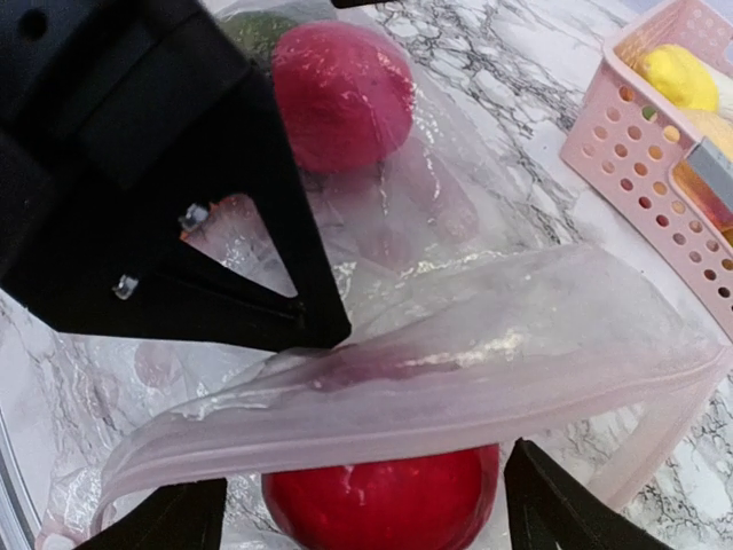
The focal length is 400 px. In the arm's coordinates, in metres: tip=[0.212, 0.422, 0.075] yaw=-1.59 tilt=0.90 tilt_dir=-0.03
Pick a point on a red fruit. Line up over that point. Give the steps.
Red fruit: at (383, 516)
Going straight down, the gripper lands at: (367, 469)
Gap right in the picture ≈ 0.003 m
Gap up in the picture ≈ -0.012 m
Picture right, in the arm's axes = (cos(yaw), sin(yaw)) = (cos(-1.59), sin(-1.59)) = (-0.019, -1.000)
Picture up, in the arm's axes = (-sin(yaw), cos(yaw)) = (1.000, -0.019)
Move = gap right × picture right + gap up × picture up = 0.003 × (-0.019, -1.000) + (-0.012) × (1.000, -0.019) = (-0.012, -0.003) m
Goal = tip + move = (0.212, 0.422) + (-0.012, -0.003) = (0.200, 0.419) m
Length of the move = √((-0.012)² + (-0.003)²) = 0.012 m
Lined up before the move (within 0.02 m)? 0.012 < 0.02, so yes
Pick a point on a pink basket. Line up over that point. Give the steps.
Pink basket: at (640, 172)
Going straight down, the gripper lands at: (367, 469)
Gap right in the picture ≈ 0.151 m
Gap up in the picture ≈ 0.126 m
Picture right, in the arm's axes = (cos(yaw), sin(yaw)) = (cos(-1.59), sin(-1.59)) = (-0.019, -1.000)
Picture up, in the arm's axes = (-sin(yaw), cos(yaw)) = (1.000, -0.019)
Move = gap right × picture right + gap up × picture up = 0.151 × (-0.019, -1.000) + 0.126 × (1.000, -0.019) = (0.123, -0.153) m
Goal = tip + move = (0.212, 0.422) + (0.123, -0.153) = (0.335, 0.269) m
Length of the move = √(0.123² + (-0.153)²) = 0.196 m
Lined up before the move (within 0.02 m)? 0.196 ≥ 0.02, so no
